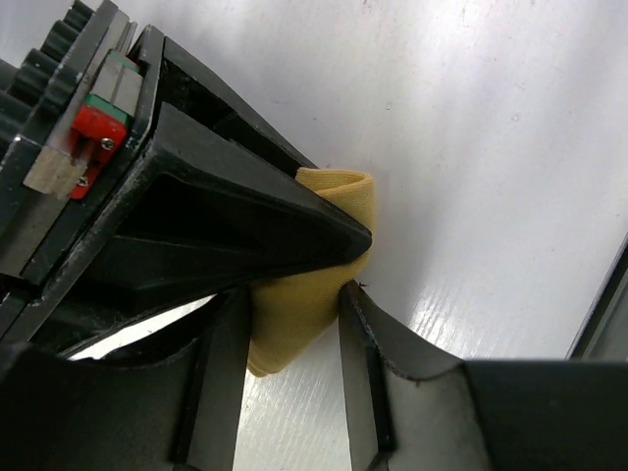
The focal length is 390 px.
Work out how far the point at [192, 373] is from the point at [535, 249]. (in millimeters) The real-world distance between the point at [192, 373] and the point at [535, 249] is approximately 126 mm.
In this picture, how far from the camera is the point at [192, 373] (millimeters)? The distance from the camera to the point at [192, 373] is 73 mm.
How far is the point at [136, 72] from me, looking through this camera (millimeters)? From where the picture was taken, the point at [136, 72] is about 84 mm away.
